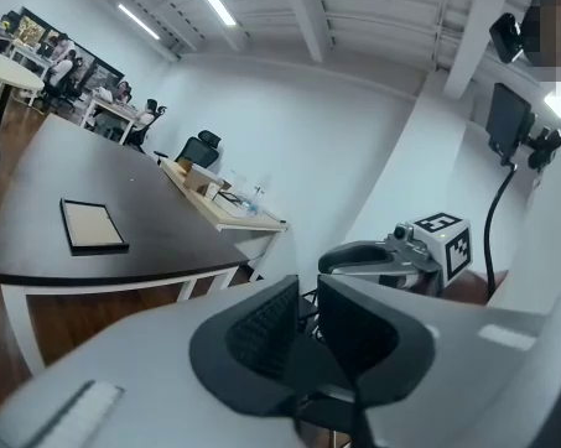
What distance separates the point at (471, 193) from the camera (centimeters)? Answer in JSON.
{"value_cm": 98.2}
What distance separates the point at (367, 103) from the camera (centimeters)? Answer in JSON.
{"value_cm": 131.6}
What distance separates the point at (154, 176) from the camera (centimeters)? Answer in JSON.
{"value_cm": 89.1}
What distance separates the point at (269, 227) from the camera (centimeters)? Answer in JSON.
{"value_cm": 135.9}
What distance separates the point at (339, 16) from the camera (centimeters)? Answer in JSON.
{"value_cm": 95.9}
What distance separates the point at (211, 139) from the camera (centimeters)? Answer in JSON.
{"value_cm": 195.5}
